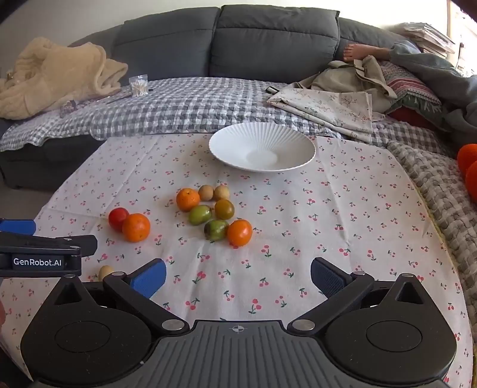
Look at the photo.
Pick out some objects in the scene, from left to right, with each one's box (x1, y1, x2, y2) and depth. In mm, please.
gray sofa: [0, 5, 404, 191], 810 mm
floral cloth: [0, 134, 472, 388], 359 mm
red tomato: [108, 207, 129, 232], 307 mm
green fruit: [188, 205, 212, 225], 322 mm
green fruit: [204, 220, 229, 241], 299 mm
white plate: [209, 122, 316, 172], 493 mm
green fruit: [214, 199, 235, 220], 332 mm
red tomato: [227, 219, 253, 247], 292 mm
floral cloth: [268, 88, 373, 143], 566 mm
khaki fabric bag: [287, 56, 397, 113], 635 mm

